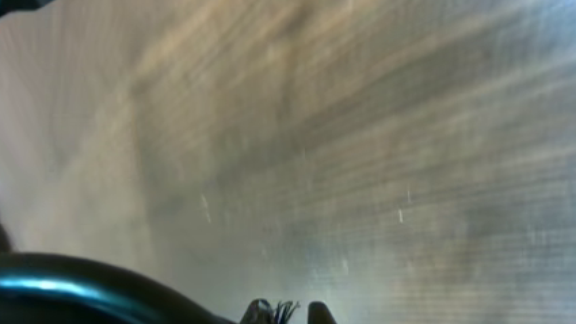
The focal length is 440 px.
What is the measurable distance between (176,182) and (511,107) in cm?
19.8

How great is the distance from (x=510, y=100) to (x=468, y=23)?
23mm

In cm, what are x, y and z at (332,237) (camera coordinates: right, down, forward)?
(1.9, 3.2, 18.3)

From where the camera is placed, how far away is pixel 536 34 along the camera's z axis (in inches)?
4.04

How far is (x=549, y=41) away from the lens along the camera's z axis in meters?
0.101

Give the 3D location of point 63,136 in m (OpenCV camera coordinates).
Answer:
(-0.195, -0.022, 0.386)

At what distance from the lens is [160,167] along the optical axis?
27.3 cm

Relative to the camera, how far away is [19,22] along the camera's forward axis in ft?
1.162

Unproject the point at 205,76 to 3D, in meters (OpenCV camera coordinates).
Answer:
(-0.038, -0.039, 0.204)

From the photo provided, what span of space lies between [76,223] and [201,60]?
34.0 centimetres

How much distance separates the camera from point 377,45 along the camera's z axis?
13.4 centimetres

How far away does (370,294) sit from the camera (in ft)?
0.591

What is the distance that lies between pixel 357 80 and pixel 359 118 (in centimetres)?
1.3

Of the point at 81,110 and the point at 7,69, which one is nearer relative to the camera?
the point at 81,110

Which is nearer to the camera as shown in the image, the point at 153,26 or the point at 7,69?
the point at 153,26

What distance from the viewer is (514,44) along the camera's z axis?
0.107 metres

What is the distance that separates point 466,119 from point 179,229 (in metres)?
0.213

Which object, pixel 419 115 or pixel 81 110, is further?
pixel 81 110

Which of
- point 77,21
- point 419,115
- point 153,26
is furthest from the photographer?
point 77,21

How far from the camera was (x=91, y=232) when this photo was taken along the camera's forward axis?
1.436ft

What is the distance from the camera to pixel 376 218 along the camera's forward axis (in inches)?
6.39

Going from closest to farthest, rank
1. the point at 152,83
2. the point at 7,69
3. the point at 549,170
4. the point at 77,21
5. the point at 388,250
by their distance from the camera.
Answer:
the point at 549,170 → the point at 388,250 → the point at 152,83 → the point at 77,21 → the point at 7,69

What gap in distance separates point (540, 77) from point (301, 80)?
0.081 metres
